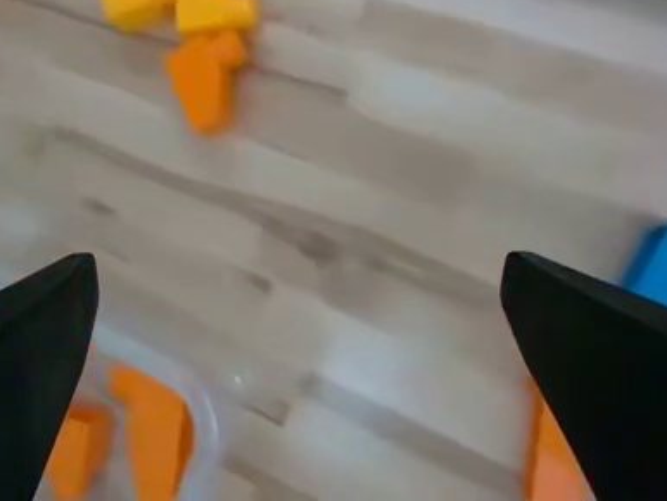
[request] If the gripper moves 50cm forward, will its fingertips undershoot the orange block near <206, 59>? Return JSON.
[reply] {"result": false}
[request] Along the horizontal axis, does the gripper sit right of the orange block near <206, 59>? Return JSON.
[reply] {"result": true}
